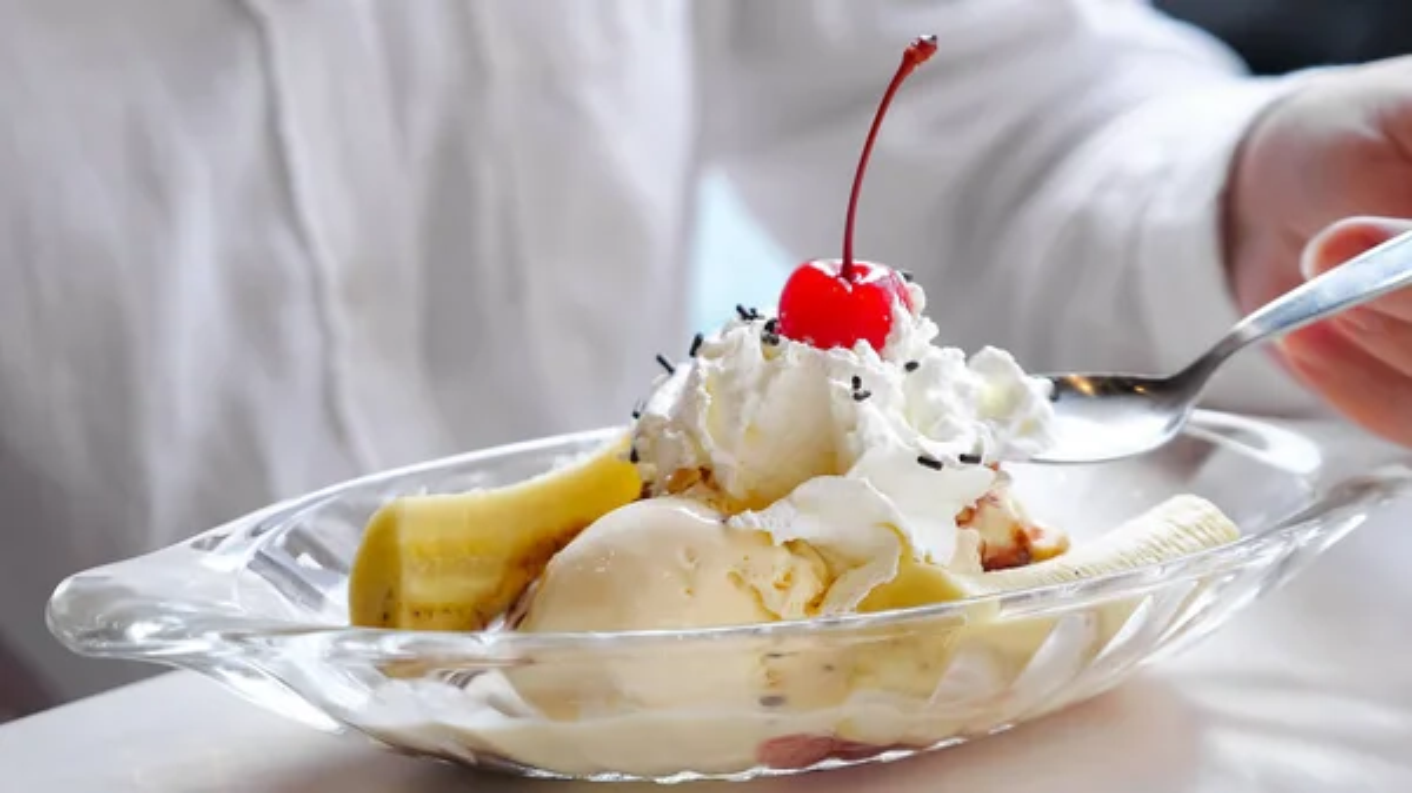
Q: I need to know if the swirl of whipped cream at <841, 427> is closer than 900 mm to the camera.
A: yes
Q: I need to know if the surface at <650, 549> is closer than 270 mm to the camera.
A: no
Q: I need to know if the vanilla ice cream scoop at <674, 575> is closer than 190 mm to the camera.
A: no
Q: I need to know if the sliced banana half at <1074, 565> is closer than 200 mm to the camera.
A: no
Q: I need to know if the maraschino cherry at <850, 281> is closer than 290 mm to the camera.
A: no
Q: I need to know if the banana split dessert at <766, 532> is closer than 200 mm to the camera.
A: no
